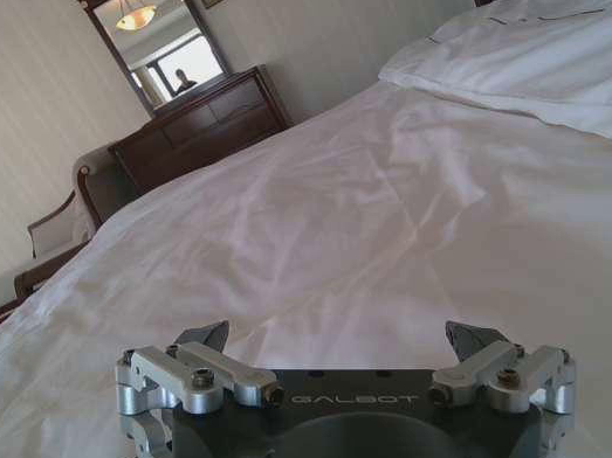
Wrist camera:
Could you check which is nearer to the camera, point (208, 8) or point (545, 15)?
Point (545, 15).
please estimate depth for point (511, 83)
0.59 metres.
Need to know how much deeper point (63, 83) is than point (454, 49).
2.54 metres.
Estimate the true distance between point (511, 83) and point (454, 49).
0.34 metres.
